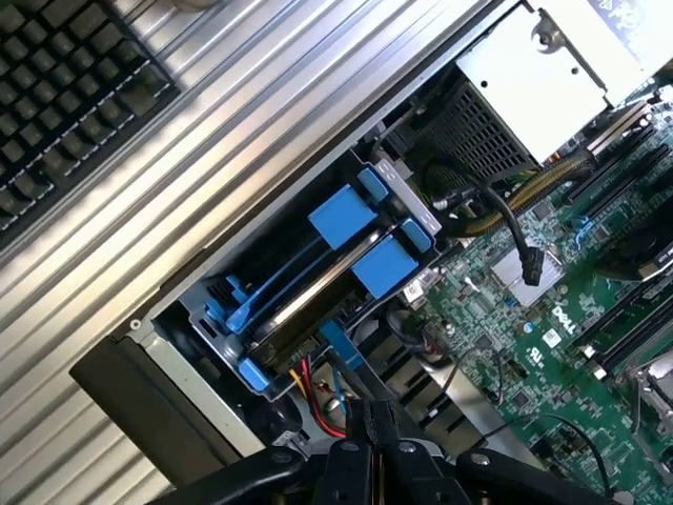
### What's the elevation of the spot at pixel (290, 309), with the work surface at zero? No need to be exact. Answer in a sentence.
Relative to the work surface, the height of the spot at pixel (290, 309) is 16 centimetres.

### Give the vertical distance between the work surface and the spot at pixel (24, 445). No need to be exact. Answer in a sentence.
The spot at pixel (24, 445) is 0 centimetres above the work surface.

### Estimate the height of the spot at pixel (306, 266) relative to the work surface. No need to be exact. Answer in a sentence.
Measured up from the work surface, the spot at pixel (306, 266) is at 14 centimetres.

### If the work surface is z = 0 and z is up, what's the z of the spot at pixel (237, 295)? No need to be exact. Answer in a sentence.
The spot at pixel (237, 295) is 13 centimetres above the work surface.

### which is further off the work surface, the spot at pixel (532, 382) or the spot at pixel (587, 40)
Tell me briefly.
The one that's higher is the spot at pixel (587, 40).

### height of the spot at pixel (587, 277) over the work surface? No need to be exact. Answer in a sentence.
Measured up from the work surface, the spot at pixel (587, 277) is at 3 centimetres.

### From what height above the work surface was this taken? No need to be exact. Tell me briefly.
The camera is 36 centimetres above the work surface.

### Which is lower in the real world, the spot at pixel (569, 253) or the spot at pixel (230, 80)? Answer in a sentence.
Of the spot at pixel (569, 253) and the spot at pixel (230, 80), the spot at pixel (230, 80) is lower.

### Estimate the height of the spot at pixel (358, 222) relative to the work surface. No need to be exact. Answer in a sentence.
Relative to the work surface, the height of the spot at pixel (358, 222) is 16 centimetres.

